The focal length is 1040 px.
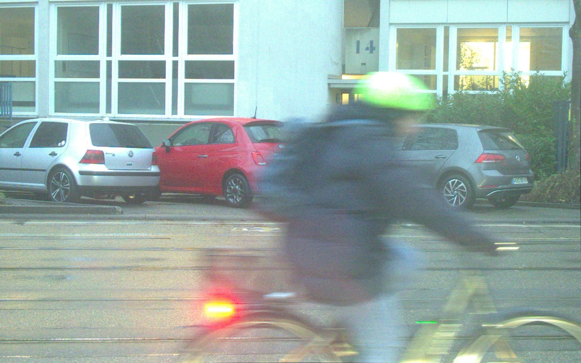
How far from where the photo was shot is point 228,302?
3.98m

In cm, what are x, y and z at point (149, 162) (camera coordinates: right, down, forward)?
(-224, -25, 1667)

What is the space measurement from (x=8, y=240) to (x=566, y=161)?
1502 centimetres

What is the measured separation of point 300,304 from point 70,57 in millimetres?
23462

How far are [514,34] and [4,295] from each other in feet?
77.2

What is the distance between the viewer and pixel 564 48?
34343 millimetres

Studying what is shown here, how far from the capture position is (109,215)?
49.4 ft

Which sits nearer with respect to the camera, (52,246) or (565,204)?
(52,246)

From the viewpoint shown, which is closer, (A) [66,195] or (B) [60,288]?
(B) [60,288]

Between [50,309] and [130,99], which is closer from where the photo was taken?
[50,309]

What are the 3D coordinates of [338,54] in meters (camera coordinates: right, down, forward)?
(1.49, -3.64, 30.79)

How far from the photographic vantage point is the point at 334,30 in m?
30.4

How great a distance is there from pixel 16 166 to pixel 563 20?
17.5 m

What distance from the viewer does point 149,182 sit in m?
16.6

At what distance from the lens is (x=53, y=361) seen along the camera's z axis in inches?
246

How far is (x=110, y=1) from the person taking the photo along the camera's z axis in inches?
1025

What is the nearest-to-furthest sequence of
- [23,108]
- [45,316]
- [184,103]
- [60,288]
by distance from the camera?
1. [45,316]
2. [60,288]
3. [184,103]
4. [23,108]

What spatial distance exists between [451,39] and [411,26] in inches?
50.0

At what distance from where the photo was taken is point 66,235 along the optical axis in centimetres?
1256

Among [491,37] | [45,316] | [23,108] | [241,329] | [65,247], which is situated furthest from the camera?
[491,37]

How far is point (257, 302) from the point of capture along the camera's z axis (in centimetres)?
389

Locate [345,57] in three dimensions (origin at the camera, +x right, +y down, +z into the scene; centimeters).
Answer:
(172, -362, 3146)

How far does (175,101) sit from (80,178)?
30.5 ft
